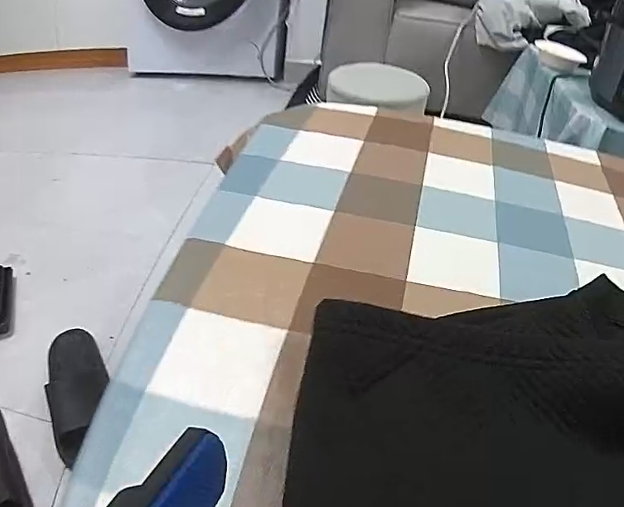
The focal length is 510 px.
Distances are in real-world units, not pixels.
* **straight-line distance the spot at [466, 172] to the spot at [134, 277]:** 0.877 m
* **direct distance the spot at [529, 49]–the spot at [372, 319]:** 1.392 m
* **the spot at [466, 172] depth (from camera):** 0.514 m
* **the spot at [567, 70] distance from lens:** 1.218 m
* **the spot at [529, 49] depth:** 1.368 m
